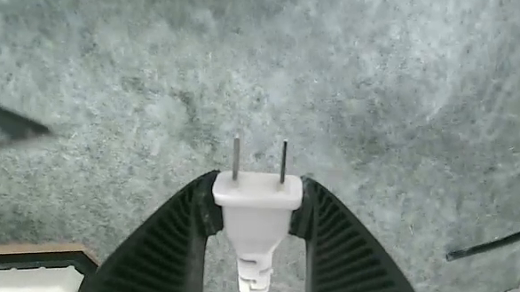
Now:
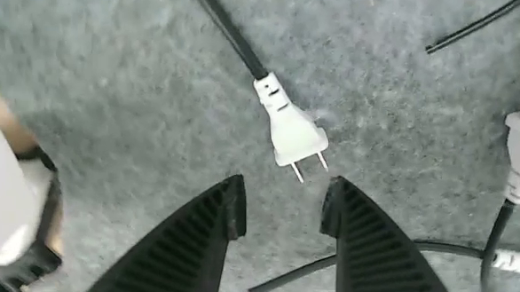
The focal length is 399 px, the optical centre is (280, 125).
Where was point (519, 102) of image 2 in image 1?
[512, 283]
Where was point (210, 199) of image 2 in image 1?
on the gripper
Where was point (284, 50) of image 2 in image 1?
hidden
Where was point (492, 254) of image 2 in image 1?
out of view
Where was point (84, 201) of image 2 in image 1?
out of view
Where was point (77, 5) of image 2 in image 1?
hidden
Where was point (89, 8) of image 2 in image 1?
hidden
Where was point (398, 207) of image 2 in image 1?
out of view
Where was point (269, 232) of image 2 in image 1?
out of view
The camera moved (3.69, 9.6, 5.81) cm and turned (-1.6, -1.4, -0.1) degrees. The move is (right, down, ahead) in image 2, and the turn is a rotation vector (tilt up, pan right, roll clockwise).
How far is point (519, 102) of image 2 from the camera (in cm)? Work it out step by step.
Same point in image 1: (512, 283)
Lens distortion: small
Corrected for the turn = (512, 283) rotated by (1.6, 1.4, 0.1) degrees = (522, 273)
Disparity in y = 273 - 102 = 171 px
Pixels from centre = 273 - 125 = 148 px
Depth = (focal length × move down - pixels from centre × move ahead) / disparity = (399 × 9.6 - 148 × 5.81) / 171 = (3830.4 - 859.88) / 171 = 2970.52 / 171 = 17.4 cm
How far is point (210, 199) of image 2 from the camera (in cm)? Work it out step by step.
Same point in image 1: it moves with the camera, so can't triangulate
Depth ≈ 11.6 cm
